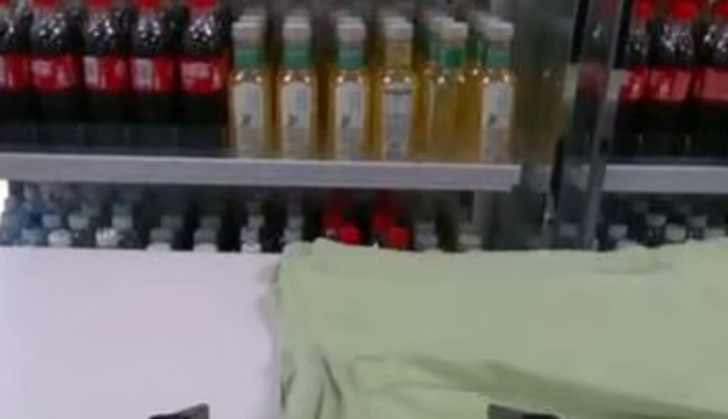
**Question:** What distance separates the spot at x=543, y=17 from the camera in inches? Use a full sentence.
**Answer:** The estimated depth of the spot at x=543, y=17 from the camera is 38.4 inches.

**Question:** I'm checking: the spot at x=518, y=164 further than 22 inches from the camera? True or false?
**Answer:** True

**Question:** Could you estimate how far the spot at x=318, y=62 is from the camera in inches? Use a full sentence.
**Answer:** The spot at x=318, y=62 has a depth from the camera of 40.4 inches.

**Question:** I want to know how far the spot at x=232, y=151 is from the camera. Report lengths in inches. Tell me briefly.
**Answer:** The spot at x=232, y=151 sits 40.3 inches from the camera.

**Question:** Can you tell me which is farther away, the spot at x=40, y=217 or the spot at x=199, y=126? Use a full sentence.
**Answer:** Of the spot at x=40, y=217 and the spot at x=199, y=126, the more distant from the viewpoint is the spot at x=40, y=217.

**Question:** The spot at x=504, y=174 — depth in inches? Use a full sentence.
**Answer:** The distance from the camera to the spot at x=504, y=174 is 40.7 inches.

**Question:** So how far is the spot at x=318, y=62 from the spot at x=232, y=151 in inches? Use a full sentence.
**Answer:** From the spot at x=318, y=62 to the spot at x=232, y=151 it is 7.3 inches.

